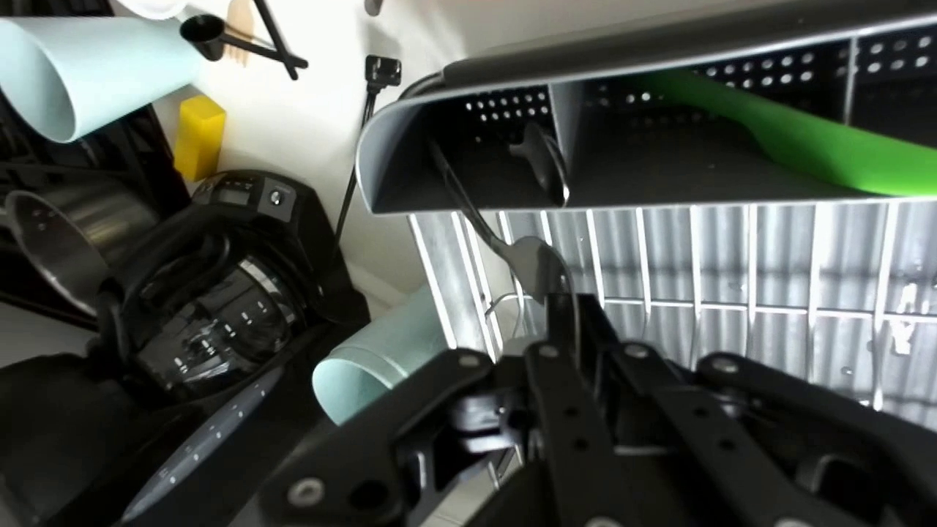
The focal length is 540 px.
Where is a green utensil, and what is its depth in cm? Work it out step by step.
Location: (827, 143)
Edges: (781, 164), (798, 110)
Apparent size = sqrt((798 - 781)^2 + (164 - 110)^2) = 57 px
Real size ≈ 2.2 cm
Depth = focal length * real size / apparent size = 540 * 2.2 / 57 = 20.8 cm
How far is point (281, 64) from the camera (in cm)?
44.3
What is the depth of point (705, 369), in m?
0.121
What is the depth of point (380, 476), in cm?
8.8
